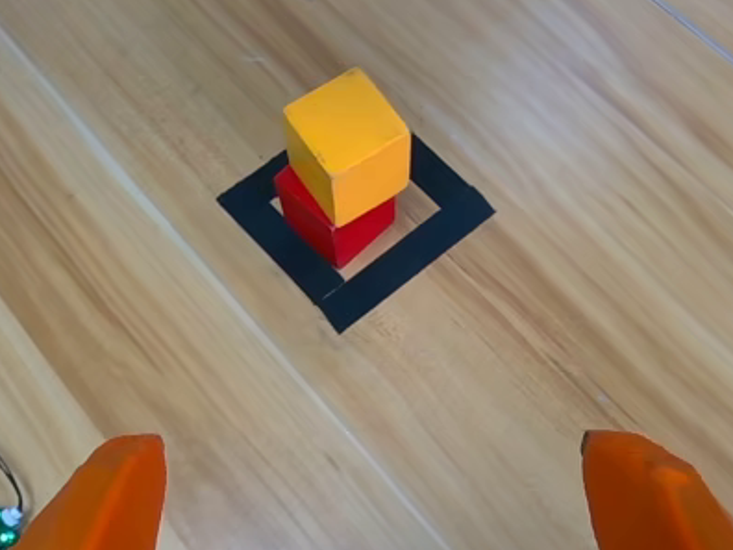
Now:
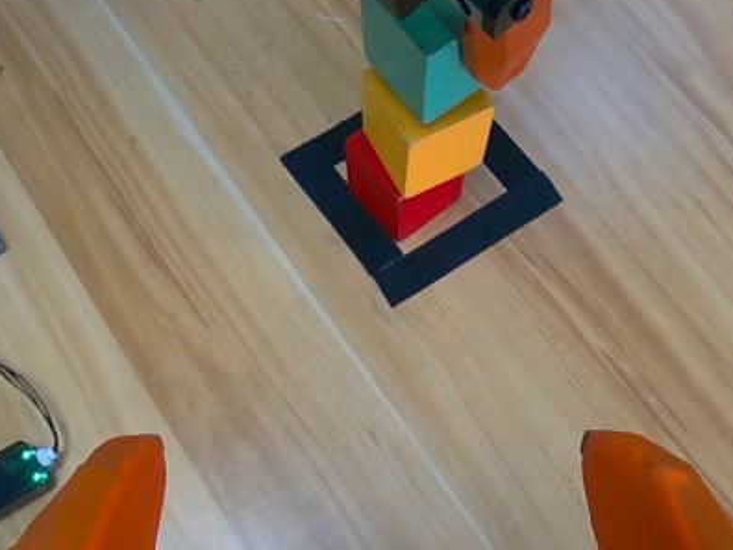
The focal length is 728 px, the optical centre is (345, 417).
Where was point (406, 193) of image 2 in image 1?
[337, 222]
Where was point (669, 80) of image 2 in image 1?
[586, 85]
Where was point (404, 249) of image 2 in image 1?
[345, 275]
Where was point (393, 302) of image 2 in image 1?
[339, 329]
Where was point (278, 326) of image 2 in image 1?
[229, 364]
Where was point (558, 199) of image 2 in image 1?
[490, 211]
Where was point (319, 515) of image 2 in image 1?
[286, 546]
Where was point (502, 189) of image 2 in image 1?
[436, 207]
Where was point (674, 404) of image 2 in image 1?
[623, 400]
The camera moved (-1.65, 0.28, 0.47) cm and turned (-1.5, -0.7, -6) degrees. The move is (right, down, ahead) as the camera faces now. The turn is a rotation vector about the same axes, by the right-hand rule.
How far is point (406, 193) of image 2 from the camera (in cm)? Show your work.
Match in image 1: (337, 222)
Lens distortion: small
With the camera's turn undone = (337, 222) rotated by (1.5, 0.7, 6) degrees = (367, 202)
Shift in x = 367 - 406 = -39 px
Pixels from centre = 367 - 345 = 22 px
Depth = (focal length · move right - pixels from centre · move ahead) / shift = (728 · (-1.65) - 22 · 0.47) / (-39) = (-1201.2 - 10.34) / (-39) = -1211.54 / (-39) = 31.1 cm
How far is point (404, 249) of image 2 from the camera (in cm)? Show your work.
Match in image 1: (345, 275)
Lens distortion: small
With the camera's turn undone = (345, 275) rotated by (1.5, 0.7, 6) degrees = (370, 256)
Shift in x = 370 - 404 = -34 px
Pixels from centre = 370 - 345 = 25 px
Depth = (focal length · move right - pixels from centre · move ahead) / shift = (728 · (-1.65) - 25 · 0.47) / (-34) = (-1201.2 - 11.75) / (-34) = -1212.95 / (-34) = 35.7 cm
